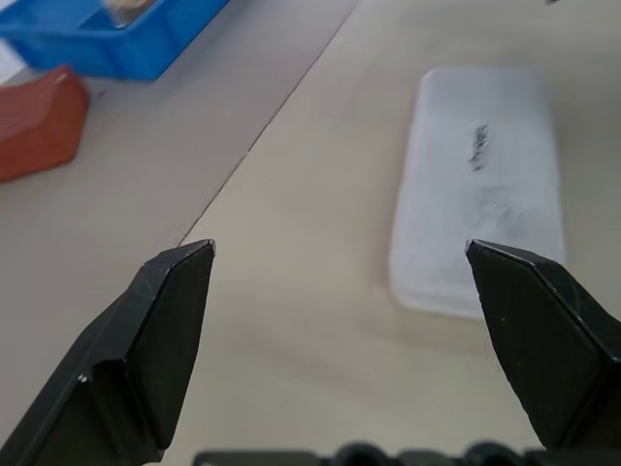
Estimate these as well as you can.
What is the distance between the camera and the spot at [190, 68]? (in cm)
42.3

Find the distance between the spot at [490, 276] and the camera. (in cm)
9.2

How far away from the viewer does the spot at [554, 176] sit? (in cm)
24.2

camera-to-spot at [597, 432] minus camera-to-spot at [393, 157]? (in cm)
-21.8

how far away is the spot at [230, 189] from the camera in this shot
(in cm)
30.3

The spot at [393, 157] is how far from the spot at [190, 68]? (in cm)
27.1

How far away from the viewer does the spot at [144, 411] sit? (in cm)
6.3

